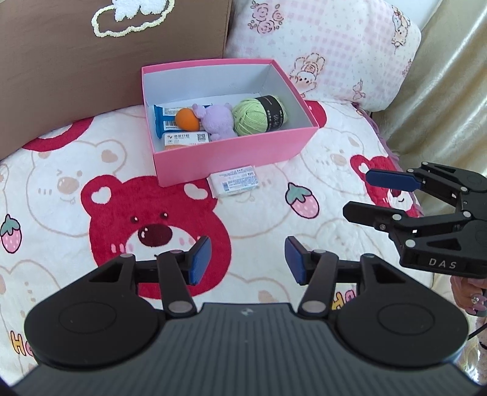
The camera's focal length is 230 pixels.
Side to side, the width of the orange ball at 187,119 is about 46 mm.
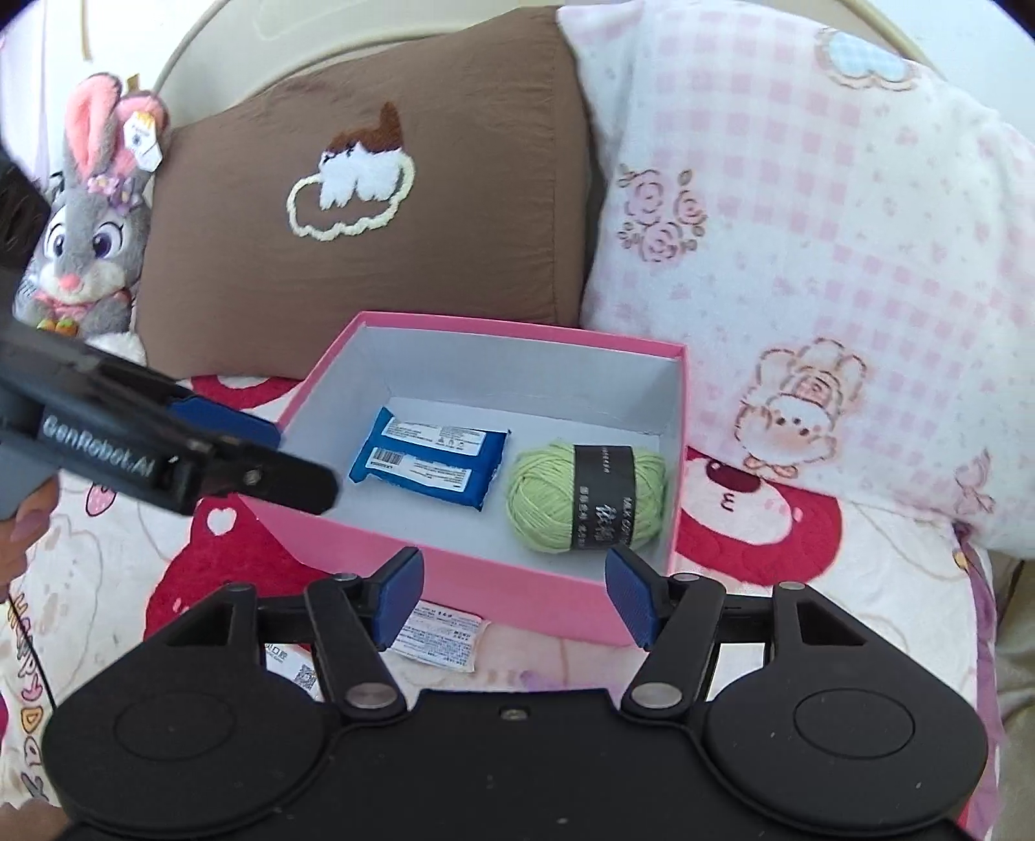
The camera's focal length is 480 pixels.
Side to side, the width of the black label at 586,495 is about 43 mm.
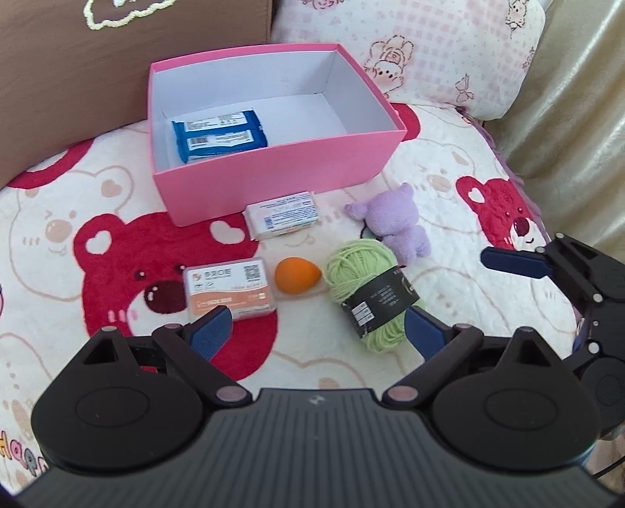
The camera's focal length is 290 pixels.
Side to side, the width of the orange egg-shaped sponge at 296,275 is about 46 mm.
